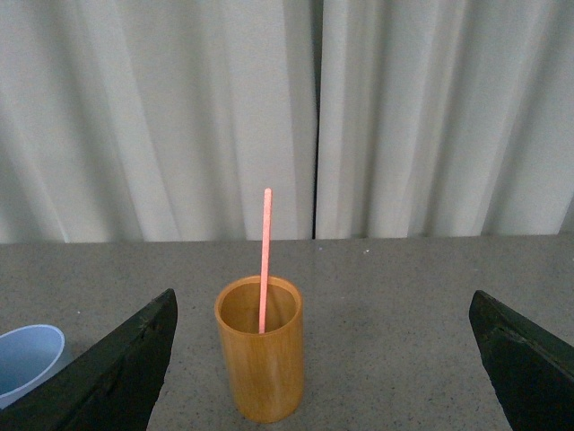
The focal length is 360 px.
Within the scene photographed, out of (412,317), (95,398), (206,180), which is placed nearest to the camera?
(95,398)

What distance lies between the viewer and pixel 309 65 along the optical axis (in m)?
0.528

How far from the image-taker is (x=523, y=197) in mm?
652

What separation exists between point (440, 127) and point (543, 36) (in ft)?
0.609

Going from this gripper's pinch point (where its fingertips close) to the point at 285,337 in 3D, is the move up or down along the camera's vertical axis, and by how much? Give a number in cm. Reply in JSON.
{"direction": "down", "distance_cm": 7.4}

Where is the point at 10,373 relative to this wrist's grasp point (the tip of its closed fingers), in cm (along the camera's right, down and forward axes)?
(-26.4, 11.9, 22.6)

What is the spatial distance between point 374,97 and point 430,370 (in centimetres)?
40.7

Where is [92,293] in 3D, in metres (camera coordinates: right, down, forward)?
(-0.275, 0.103, 0.500)

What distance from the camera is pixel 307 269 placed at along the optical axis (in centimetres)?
52.8

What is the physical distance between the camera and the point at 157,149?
0.574m

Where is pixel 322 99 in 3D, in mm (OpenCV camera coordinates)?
(53, -184, 543)

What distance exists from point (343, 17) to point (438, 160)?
0.305m

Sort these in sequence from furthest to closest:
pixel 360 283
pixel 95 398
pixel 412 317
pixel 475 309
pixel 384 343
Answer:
pixel 360 283 → pixel 412 317 → pixel 384 343 → pixel 475 309 → pixel 95 398

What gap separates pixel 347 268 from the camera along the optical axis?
525 millimetres

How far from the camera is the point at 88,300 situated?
0.489 m

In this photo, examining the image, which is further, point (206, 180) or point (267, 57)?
point (206, 180)

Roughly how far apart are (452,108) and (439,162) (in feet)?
0.314

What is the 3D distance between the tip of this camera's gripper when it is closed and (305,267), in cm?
43.4

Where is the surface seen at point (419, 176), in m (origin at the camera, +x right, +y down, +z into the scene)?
(0.234, -0.078, 0.633)

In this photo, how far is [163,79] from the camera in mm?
529

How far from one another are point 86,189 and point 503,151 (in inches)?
28.53

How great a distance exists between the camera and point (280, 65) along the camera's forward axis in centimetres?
50.8

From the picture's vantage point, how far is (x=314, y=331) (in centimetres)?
43.3

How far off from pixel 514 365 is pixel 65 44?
580mm

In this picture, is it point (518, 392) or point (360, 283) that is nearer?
point (518, 392)

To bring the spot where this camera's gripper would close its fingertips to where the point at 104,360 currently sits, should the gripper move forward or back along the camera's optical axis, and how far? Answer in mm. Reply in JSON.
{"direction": "back", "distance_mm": 29}

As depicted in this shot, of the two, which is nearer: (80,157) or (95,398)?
(95,398)
